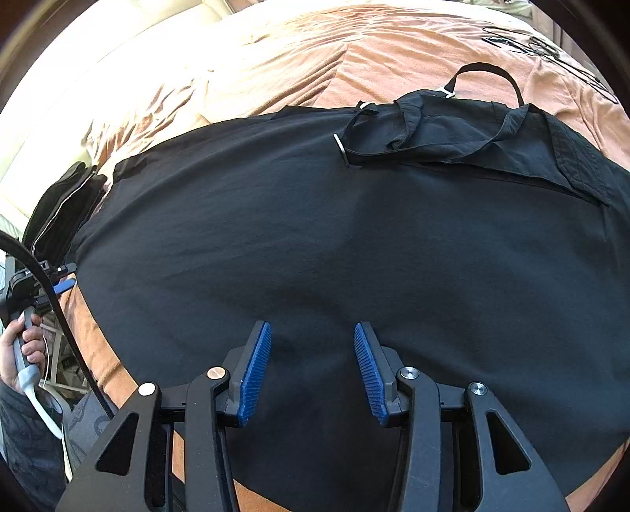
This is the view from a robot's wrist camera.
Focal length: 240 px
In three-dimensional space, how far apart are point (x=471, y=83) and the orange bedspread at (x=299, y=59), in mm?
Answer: 270 millimeters
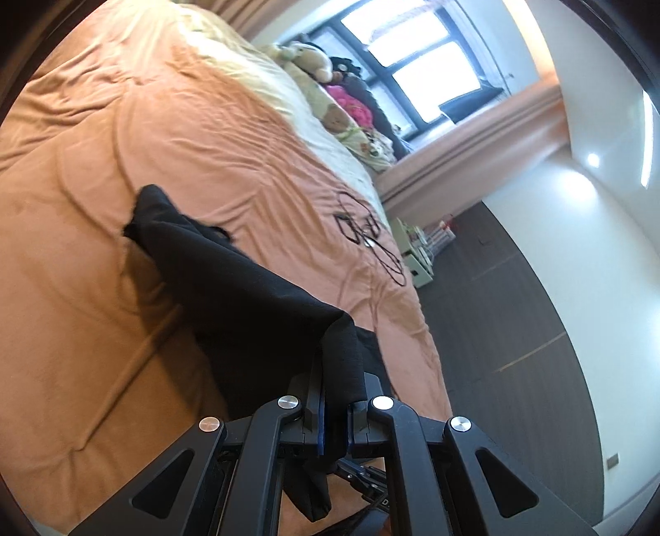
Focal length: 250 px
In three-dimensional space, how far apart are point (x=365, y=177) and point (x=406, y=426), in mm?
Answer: 1454 millimeters
